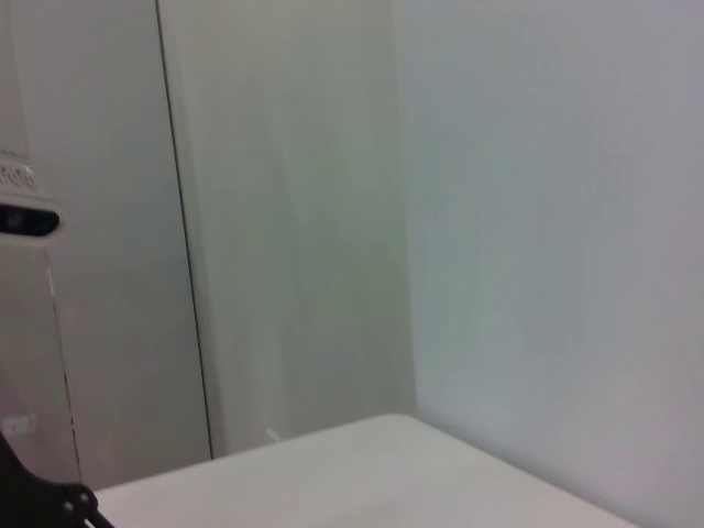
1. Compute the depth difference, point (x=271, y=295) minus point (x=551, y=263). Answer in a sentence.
The range offset of point (x=271, y=295) beyond point (x=551, y=263) is 64.3cm.
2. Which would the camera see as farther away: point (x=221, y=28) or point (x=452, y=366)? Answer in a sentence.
Between point (x=221, y=28) and point (x=452, y=366), the more distant from the lens is point (x=221, y=28).
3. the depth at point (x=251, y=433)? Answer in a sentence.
The range from the camera to point (x=251, y=433) is 139.4cm.
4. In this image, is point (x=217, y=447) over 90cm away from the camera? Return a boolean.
True
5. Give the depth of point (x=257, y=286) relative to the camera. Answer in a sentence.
The z-distance from the camera to point (x=257, y=286) is 122.7cm.
